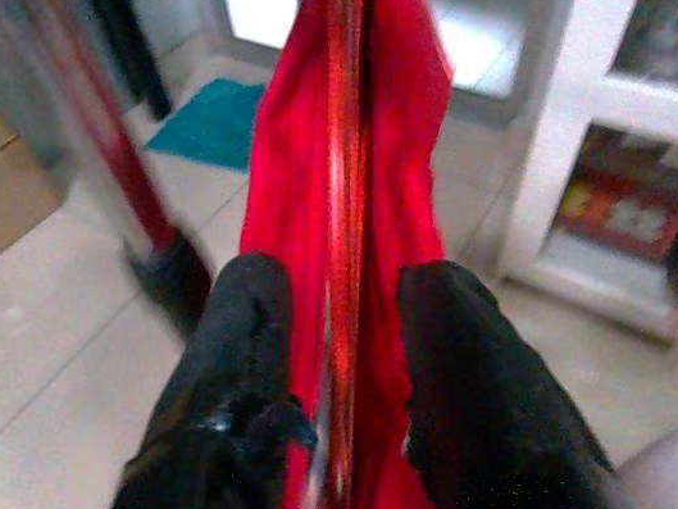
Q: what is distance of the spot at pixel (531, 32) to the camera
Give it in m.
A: About 0.906 m.
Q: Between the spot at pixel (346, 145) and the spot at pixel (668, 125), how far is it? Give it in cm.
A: About 56.7 cm.
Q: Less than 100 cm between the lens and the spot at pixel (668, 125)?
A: Yes.
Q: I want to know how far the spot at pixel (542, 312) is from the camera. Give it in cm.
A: About 89.9 cm.
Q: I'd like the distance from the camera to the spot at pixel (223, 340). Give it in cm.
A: About 6.7 cm.
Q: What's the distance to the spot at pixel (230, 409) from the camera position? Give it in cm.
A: About 5.9 cm.
